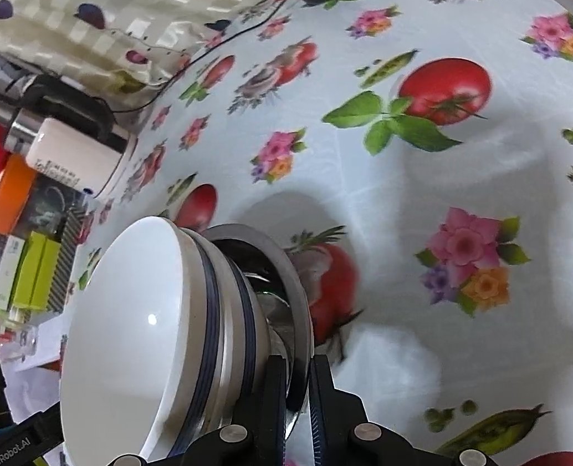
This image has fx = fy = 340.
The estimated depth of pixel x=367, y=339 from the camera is 0.168 m.
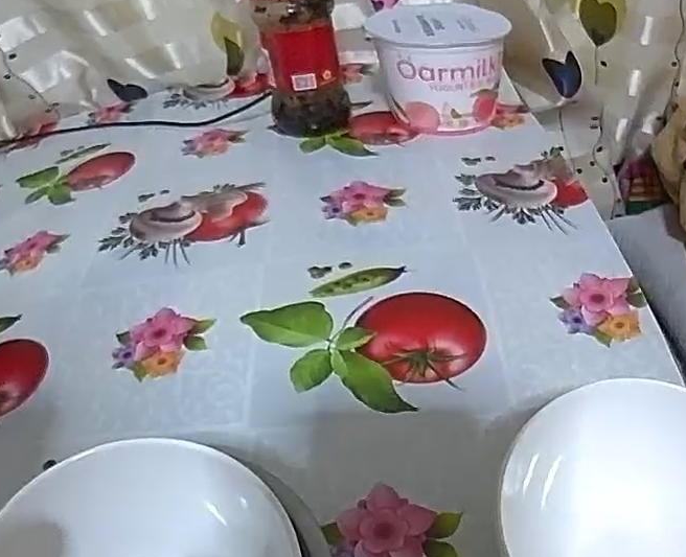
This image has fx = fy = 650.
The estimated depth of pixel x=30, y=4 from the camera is 0.525 m.
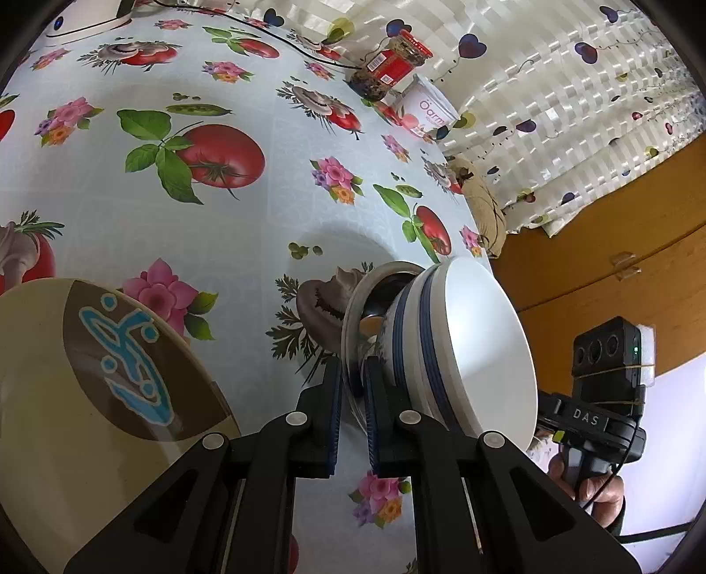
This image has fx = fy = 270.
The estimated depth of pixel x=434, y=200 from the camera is 0.343 m.
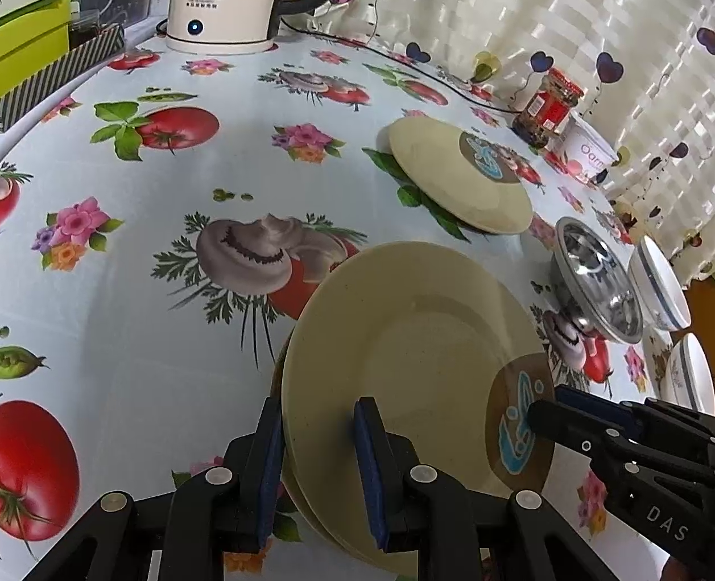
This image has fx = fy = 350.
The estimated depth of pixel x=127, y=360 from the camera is 0.130 m.
